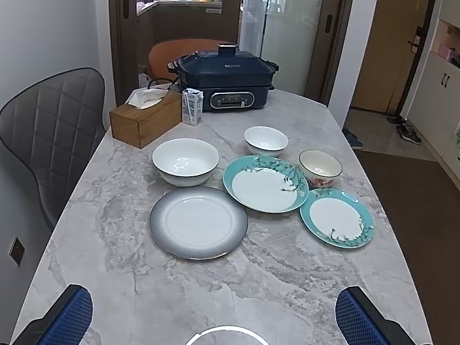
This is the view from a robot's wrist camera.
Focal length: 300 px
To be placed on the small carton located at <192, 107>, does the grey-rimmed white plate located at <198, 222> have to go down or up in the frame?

Up

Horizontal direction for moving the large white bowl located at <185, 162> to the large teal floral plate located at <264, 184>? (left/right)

Right

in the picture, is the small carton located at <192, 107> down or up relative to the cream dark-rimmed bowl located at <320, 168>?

Up

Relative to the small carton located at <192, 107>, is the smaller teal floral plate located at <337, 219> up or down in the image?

Down

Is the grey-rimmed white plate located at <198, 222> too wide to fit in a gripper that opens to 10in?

No

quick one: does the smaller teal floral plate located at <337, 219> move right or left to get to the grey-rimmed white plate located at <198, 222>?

Left

